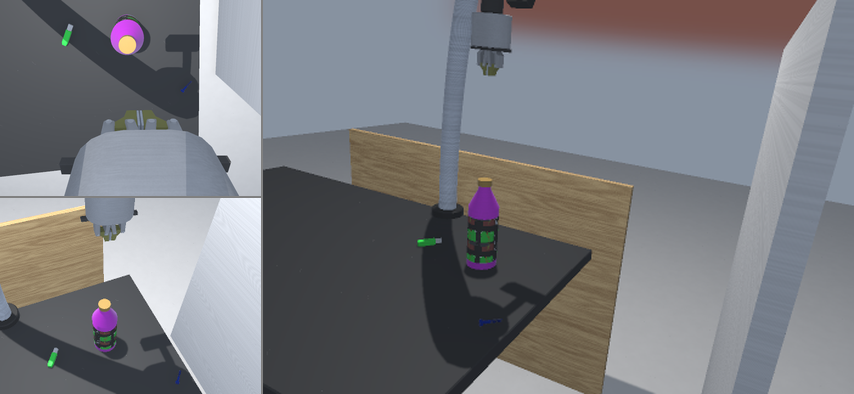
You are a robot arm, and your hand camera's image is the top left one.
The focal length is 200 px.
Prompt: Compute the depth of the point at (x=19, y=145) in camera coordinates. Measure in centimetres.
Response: 68.6 cm, roughly.

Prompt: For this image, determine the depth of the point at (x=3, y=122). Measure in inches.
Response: 25.3 in.

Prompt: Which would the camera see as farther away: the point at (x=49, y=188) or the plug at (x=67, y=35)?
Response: The point at (x=49, y=188).

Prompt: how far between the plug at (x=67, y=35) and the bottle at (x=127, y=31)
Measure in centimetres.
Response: Approximately 21.6 cm.

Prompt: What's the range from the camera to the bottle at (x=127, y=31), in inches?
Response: Around 14.3 in.

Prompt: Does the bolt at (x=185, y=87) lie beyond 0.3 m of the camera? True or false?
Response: True

